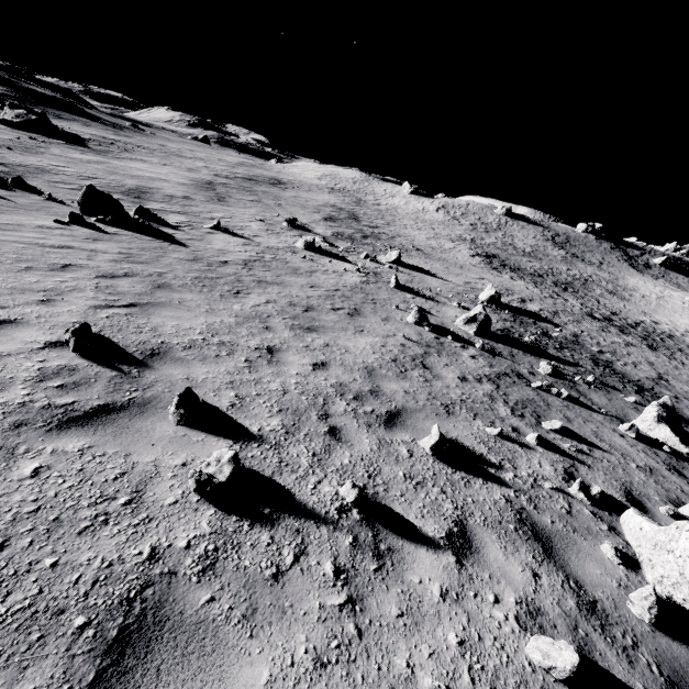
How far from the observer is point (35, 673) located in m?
1.87

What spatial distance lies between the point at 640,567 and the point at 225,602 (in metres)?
4.74

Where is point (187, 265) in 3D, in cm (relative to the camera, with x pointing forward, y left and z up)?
(1184, 531, 268)

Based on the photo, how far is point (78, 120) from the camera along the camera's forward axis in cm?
6671

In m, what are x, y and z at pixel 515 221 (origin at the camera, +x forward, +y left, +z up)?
(73.39, -35.80, 25.76)

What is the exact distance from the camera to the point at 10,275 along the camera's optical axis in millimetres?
7082

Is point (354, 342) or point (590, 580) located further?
point (354, 342)

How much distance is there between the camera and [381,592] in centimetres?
288

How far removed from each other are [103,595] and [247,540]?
1013mm

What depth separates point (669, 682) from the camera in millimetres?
2903

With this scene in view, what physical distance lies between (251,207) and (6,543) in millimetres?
33579

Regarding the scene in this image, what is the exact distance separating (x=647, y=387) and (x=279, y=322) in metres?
15.8

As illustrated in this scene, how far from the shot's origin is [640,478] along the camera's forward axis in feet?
22.3

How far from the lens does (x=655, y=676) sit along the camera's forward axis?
2.91m

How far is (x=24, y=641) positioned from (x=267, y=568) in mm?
1440

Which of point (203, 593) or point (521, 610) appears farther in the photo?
point (521, 610)

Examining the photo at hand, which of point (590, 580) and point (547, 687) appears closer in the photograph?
point (547, 687)

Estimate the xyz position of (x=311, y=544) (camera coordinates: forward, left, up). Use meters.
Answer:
(3.12, 0.29, -1.76)

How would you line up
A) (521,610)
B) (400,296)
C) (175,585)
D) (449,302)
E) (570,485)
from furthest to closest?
(449,302) → (400,296) → (570,485) → (521,610) → (175,585)

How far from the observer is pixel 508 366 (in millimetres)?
11775

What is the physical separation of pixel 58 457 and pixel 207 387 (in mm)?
2052

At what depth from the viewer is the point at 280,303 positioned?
1047cm

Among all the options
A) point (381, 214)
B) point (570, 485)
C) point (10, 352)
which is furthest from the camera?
point (381, 214)
